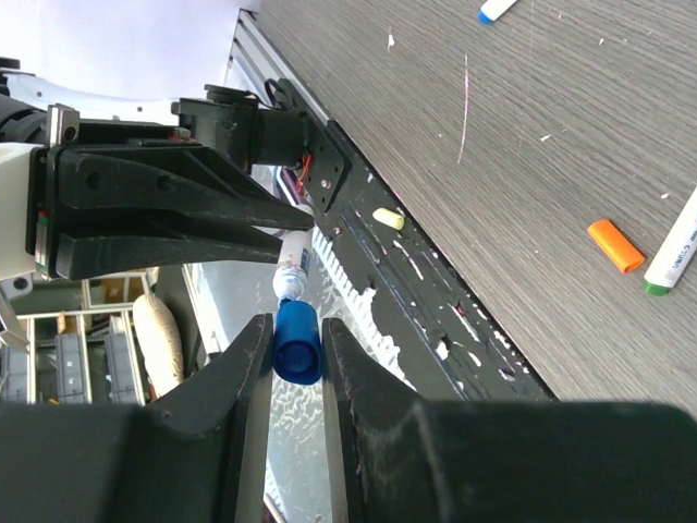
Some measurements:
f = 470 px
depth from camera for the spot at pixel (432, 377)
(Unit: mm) Estimated at 393 mm.
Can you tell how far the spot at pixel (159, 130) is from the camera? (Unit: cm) Its depth is about 24.4 cm.
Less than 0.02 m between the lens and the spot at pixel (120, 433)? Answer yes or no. No.
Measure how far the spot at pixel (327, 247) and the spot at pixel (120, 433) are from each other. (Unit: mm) That's roughly 493 mm.
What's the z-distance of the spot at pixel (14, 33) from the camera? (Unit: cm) 59.6 cm or so.
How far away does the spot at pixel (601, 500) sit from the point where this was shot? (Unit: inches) 1.2 in, roughly.
